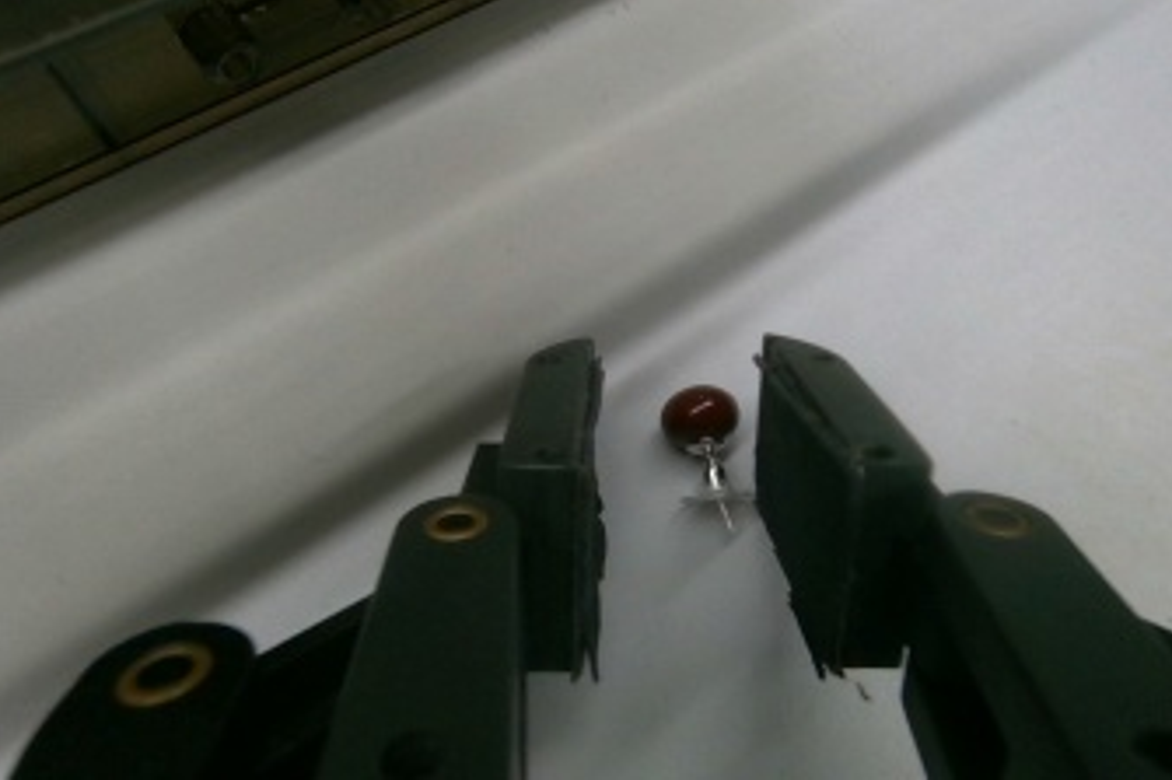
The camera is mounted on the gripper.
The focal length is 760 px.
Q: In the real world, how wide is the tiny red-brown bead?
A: approximately 0.011 metres
